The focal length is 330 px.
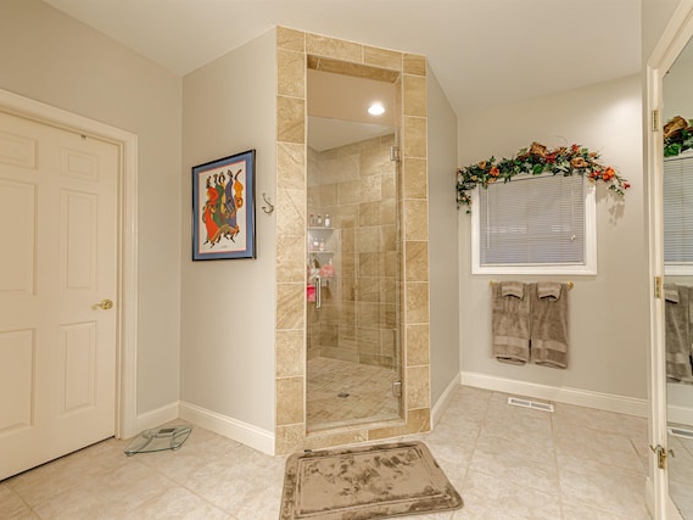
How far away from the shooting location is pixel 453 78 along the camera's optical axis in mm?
2725

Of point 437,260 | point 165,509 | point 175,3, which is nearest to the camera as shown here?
point 165,509

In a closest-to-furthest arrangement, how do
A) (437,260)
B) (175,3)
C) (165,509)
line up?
(165,509)
(175,3)
(437,260)

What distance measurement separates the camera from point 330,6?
6.47ft

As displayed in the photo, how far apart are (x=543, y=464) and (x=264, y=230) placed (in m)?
2.27

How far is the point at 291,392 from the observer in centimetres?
214

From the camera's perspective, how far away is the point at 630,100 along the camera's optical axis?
2.57m

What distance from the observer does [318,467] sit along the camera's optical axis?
1.94 m

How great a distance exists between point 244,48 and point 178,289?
1.89 m

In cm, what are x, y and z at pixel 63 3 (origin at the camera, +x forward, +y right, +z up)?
(203, -168, 153)

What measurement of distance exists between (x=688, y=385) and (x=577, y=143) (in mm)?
2305

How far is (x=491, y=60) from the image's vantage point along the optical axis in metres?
2.47

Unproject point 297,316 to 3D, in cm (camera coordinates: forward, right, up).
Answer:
(217, -32, -37)

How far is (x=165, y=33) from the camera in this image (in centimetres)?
225

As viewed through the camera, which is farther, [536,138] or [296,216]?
[536,138]

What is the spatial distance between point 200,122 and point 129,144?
1.70 ft

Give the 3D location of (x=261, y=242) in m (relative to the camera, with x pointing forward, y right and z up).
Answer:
(2.22, -0.57, 0.12)

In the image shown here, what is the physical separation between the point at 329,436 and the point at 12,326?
6.46 ft

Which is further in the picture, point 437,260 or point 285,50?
point 437,260

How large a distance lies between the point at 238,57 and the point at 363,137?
4.97 ft

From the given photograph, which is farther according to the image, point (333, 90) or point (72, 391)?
point (333, 90)

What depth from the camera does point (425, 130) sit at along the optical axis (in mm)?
2437

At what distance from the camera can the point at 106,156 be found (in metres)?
2.37
